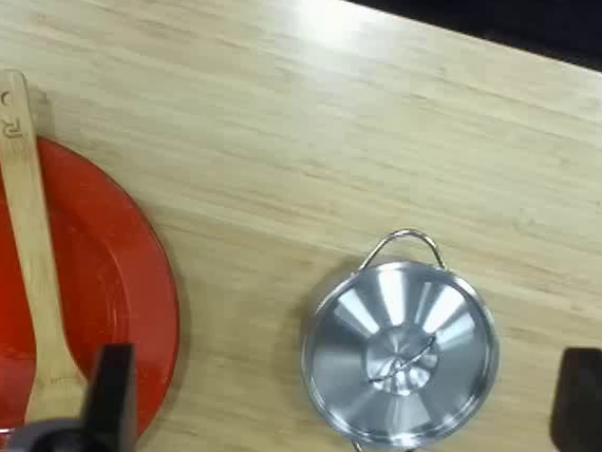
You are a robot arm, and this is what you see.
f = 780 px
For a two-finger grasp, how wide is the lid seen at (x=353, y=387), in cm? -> Best guess: 12.2 centimeters.
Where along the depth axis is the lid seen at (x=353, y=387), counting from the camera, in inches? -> Depth: 19.1 inches.
